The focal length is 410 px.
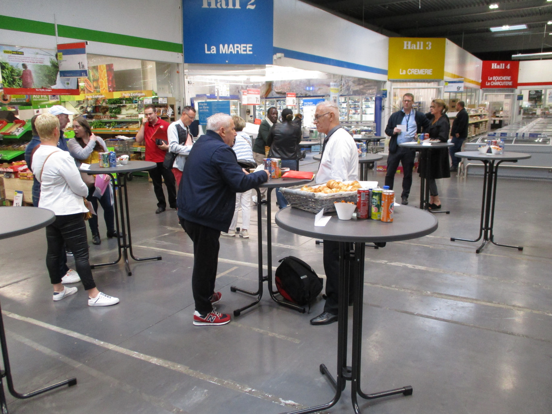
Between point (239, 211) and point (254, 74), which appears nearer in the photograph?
point (239, 211)

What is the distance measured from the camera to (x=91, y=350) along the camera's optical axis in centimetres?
277

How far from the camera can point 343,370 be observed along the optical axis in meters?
2.22

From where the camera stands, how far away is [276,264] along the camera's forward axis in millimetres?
4328

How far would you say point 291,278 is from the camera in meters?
3.36

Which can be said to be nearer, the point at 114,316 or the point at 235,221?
the point at 114,316

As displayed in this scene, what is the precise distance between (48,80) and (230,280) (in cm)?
474

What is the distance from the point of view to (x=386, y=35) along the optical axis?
1939cm

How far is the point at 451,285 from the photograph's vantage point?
372cm

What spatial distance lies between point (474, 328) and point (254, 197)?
470cm

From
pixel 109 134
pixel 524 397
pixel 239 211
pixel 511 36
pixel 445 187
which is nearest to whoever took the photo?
pixel 524 397

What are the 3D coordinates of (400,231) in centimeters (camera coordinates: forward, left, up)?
(195, -58, -11)

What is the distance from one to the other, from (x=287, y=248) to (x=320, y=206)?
2.61m

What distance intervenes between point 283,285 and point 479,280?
6.19 ft

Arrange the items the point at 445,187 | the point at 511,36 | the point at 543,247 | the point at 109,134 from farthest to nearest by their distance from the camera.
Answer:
the point at 511,36 → the point at 109,134 → the point at 445,187 → the point at 543,247

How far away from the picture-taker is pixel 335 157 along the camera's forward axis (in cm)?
307

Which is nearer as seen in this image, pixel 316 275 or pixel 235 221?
pixel 316 275

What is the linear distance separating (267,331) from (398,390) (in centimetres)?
104

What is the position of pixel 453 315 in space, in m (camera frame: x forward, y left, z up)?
(3.16, -1.35, -0.83)

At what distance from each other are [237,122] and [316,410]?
12.1ft

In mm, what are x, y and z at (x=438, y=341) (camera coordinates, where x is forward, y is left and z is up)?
(2809, -1104, -910)

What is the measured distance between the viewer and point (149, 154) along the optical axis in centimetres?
645

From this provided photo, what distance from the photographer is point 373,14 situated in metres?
16.1
